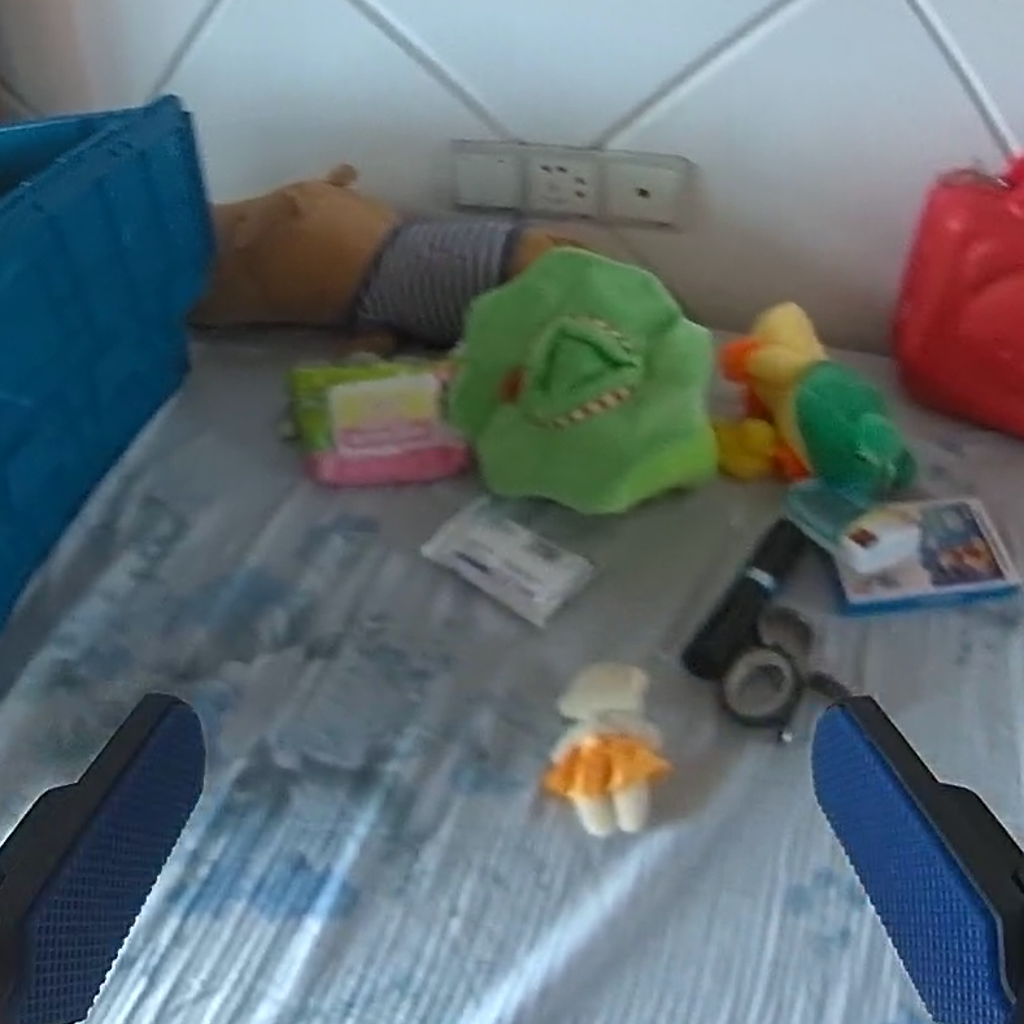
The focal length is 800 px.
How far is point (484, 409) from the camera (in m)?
0.65
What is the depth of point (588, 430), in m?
0.60
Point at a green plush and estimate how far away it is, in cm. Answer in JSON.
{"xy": [579, 388], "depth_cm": 61.3}
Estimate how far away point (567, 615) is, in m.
0.59
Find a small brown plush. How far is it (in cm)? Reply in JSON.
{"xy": [313, 253], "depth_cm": 76.9}
